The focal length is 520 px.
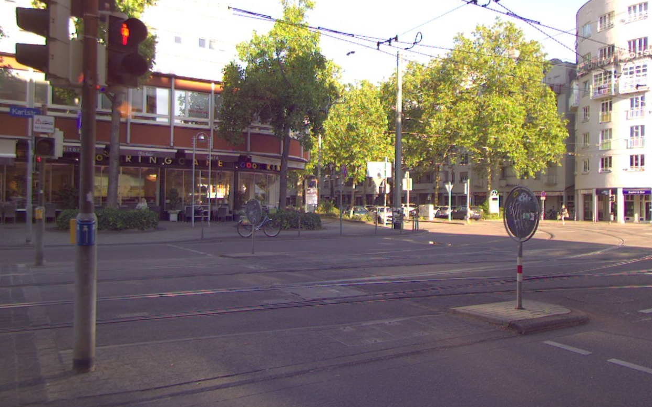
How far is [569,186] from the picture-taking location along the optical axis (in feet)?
217

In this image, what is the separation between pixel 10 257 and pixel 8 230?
9.28 meters

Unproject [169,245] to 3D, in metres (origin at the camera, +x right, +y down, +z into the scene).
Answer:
(-5.15, 1.32, 16.99)

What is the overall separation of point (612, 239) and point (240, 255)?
15.0 metres

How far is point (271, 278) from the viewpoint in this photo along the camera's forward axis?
363 inches

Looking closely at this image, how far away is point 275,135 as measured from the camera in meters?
31.7

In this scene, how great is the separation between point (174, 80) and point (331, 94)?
930 cm

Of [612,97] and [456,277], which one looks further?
[612,97]

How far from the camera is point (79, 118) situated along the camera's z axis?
4021mm

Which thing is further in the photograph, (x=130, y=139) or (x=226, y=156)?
(x=226, y=156)

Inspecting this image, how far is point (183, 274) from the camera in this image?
31.4 feet

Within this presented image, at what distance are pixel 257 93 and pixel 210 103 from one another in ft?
16.9

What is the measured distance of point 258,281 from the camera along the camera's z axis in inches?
343

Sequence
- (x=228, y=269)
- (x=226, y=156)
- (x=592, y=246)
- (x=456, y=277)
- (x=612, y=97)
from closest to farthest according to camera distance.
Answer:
(x=456, y=277) < (x=228, y=269) < (x=592, y=246) < (x=226, y=156) < (x=612, y=97)

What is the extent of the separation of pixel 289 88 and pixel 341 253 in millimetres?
15622

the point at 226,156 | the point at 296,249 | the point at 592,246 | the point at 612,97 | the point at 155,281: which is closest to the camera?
the point at 155,281

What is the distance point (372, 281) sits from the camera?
8.99 meters

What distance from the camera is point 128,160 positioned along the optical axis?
28.8 m

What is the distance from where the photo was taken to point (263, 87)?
2663 centimetres

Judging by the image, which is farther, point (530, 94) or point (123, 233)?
point (530, 94)

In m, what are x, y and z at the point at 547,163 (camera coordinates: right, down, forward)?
(26.46, -4.67, 62.09)

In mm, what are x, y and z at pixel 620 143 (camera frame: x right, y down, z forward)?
(29408, -5733, 51869)

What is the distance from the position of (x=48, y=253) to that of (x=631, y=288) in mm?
13886
